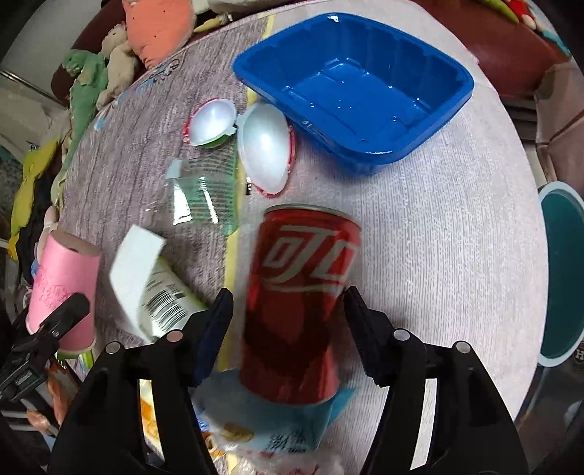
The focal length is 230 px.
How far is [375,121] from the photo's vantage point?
146 mm

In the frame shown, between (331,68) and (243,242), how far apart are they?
18.0 centimetres

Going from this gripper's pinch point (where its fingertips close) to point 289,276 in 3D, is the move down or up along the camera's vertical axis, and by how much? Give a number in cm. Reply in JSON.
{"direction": "up", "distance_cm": 2.0}

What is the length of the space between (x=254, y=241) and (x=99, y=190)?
13.37 inches

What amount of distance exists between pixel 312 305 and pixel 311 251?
22 millimetres

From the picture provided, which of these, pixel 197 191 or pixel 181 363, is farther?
pixel 197 191

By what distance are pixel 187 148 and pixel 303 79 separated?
13.8 centimetres

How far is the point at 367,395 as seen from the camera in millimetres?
113

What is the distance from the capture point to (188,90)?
0.802 ft

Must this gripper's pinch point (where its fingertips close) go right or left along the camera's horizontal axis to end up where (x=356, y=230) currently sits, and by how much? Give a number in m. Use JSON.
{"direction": "right", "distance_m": 0.032}

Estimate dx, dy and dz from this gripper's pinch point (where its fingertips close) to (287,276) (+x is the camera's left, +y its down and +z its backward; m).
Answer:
(0.001, -0.020, 0.040)

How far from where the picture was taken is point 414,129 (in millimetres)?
82

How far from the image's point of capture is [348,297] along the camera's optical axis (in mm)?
102

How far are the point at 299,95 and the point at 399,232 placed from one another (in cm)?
14.1

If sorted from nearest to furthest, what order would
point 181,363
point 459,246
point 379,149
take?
point 181,363, point 379,149, point 459,246

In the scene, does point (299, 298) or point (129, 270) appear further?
point (129, 270)

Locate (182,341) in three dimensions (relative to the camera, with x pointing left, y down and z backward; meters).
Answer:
(0.039, 0.039, -0.069)

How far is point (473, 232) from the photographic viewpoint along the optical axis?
11.1 cm

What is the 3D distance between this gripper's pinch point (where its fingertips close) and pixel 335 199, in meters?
0.07

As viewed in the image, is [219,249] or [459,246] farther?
[219,249]

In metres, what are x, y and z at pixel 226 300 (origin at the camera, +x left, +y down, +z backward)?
(0.030, 0.031, -0.103)

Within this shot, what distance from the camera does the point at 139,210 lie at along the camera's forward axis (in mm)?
219

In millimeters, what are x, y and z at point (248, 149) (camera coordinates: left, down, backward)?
(32, -67, -165)

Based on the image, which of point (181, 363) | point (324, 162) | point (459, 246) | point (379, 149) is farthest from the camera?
point (324, 162)

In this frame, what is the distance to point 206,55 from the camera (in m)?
0.26

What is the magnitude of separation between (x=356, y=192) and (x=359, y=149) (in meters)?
0.06

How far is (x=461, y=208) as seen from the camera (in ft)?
0.38
